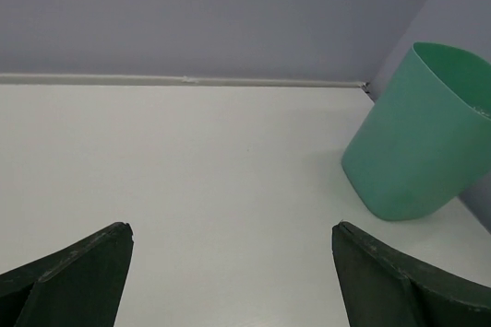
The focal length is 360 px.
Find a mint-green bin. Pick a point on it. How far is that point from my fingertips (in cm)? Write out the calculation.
Where the fingertips would meet: pixel (232, 226), depth ≈ 14.9 cm
Mint-green bin: pixel (449, 116), depth ≈ 49.9 cm
Forward = object depth - fingertip depth = 49.9 - 14.9 = 35.0 cm
Right of the fingertips ≈ 29.0 cm
Down from the fingertips ≈ -11.4 cm
Distance = sqrt(forward^2 + right^2 + down^2) = sqrt(35.0^2 + 29.0^2 + (-11.4)^2) = 46.9 cm
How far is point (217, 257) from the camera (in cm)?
50.9
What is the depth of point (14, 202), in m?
0.464
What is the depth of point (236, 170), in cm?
62.9
